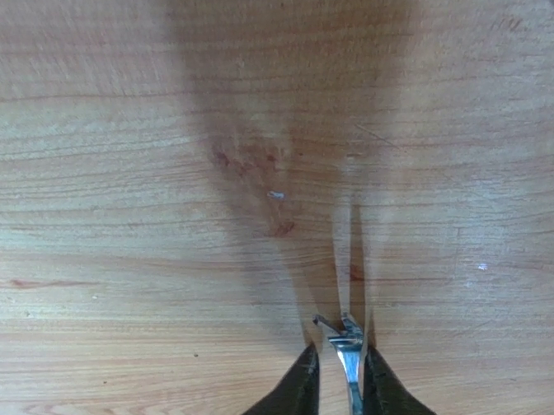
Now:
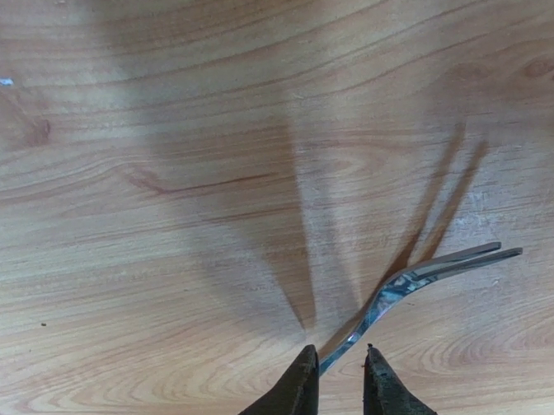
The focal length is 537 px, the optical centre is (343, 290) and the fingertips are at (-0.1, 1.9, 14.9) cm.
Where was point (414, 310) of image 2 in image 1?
[512, 384]
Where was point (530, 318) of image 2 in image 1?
out of view
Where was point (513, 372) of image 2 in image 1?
out of view
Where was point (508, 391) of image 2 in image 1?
out of view
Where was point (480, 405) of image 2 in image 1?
out of view
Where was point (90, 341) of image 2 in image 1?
[226, 371]
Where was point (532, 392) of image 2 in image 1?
out of view
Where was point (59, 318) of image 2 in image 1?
[213, 352]
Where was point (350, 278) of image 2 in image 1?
[470, 356]
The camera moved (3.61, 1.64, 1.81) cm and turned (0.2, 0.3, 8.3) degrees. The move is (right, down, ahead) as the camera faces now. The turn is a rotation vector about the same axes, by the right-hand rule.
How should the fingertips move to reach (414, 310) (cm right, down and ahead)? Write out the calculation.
In image 1: (512, 384)
Lens distortion: small
With the camera's turn undone = (512, 384) rotated by (-0.2, -0.3, -8.3) degrees = (521, 361)
Shift in x = 521 − 414 = 107 px
Pixels from centre = 521 − 343 = 178 px
Depth = (focal length × move right − pixels from centre × move ahead) / shift = (537 × 3.61 − 178 × 1.81) / 107 = (1938.57 − 322.18) / 107 = 1616.39 / 107 = 15.1 cm
Right of the camera = (x − centre x) × depth / focal length = (414 − 343) × 15.1 / 537 = 2.0 cm
Down from the camera = (y − centre y) × depth / focal length = (310 − 290) × 15.1 / 537 = 0.6 cm
From the fingertips = (right, down, depth) − fingertips = (2.0, 0.6, 15.1) − (-0.1, 1.9, 14.9) = (2.1, -1.3, 0.2) cm
Is that point where the fingertips would close? maybe
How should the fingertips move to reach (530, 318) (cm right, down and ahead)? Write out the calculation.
In image 1: out of view, so can't triangulate
Depth by eye ≈ 15.9 cm
Right of the camera = (x − centre x) × depth / focal length = (530 − 343) × 15.9 / 537 = 5.5 cm
Down from the camera = (y − centre y) × depth / focal length = (318 − 290) × 15.9 / 537 = 0.8 cm
From the fingertips = (right, down, depth) − fingertips = (5.5, 0.8, 15.9) − (-0.1, 1.9, 14.9) = (5.6, -1.1, 1.0) cm
Is that point where the fingertips would close? no
